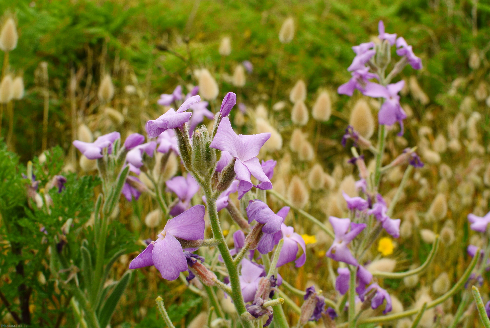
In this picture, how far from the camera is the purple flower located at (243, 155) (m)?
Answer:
~0.137 m
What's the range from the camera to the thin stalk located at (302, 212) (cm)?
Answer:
~21.6 cm
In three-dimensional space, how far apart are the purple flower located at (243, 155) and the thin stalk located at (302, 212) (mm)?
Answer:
~86 mm
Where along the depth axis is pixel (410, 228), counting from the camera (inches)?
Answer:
~12.3 in
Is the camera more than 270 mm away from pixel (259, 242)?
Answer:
nope
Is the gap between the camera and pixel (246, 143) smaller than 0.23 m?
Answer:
yep
